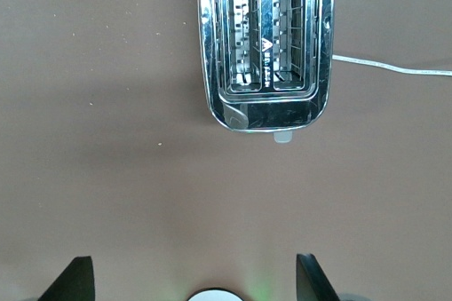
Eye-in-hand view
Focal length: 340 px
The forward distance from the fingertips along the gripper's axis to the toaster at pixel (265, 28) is 0.25 m.
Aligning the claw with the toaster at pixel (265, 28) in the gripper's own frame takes 0.07 m right and 0.16 m up.
